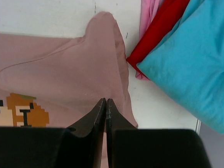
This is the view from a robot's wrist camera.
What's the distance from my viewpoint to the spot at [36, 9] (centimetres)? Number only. 28.3
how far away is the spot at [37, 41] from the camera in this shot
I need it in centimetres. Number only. 29.1
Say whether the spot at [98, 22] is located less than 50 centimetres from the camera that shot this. Yes.
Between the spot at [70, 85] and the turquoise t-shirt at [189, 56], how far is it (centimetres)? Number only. 22.3
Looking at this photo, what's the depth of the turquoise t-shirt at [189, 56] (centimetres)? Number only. 23.5
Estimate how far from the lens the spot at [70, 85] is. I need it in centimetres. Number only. 30.5
